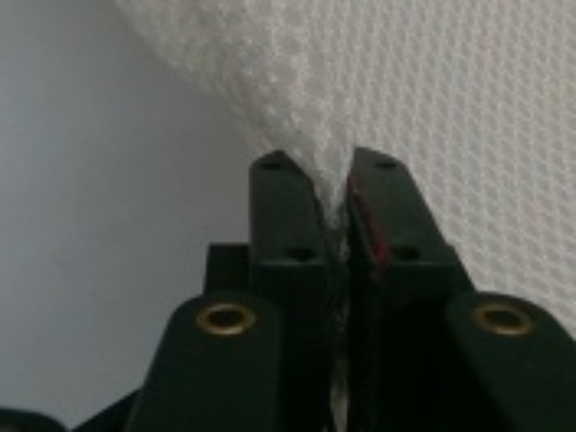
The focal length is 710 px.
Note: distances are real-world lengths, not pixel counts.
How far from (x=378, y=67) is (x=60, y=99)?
0.082 metres

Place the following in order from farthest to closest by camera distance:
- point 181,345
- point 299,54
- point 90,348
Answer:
point 90,348, point 299,54, point 181,345

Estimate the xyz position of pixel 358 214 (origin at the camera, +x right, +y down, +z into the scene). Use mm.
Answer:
(9, 0, 93)

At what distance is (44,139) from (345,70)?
0.256 ft

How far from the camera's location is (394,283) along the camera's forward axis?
81 millimetres

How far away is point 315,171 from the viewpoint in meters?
0.107

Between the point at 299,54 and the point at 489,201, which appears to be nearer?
the point at 299,54

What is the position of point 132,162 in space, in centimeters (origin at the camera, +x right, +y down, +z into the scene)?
(-3.8, -1.3, 17.0)

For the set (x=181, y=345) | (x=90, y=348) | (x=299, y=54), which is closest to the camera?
(x=181, y=345)

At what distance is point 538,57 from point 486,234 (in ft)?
0.191

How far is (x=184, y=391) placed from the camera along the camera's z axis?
6.3 centimetres

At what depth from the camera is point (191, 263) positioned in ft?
0.537

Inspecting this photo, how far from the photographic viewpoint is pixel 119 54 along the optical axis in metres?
0.180

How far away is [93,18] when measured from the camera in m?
0.183

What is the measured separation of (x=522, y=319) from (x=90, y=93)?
13.0 centimetres

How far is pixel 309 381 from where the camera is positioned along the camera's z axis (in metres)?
0.083

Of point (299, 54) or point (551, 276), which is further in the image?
point (551, 276)

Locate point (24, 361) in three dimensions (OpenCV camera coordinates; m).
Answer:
(-0.056, 0.031, 0.149)

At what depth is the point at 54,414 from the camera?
14.7 cm

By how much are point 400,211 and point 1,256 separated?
0.102 metres

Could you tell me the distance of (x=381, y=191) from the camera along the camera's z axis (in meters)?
0.097

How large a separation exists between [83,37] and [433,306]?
0.133 m
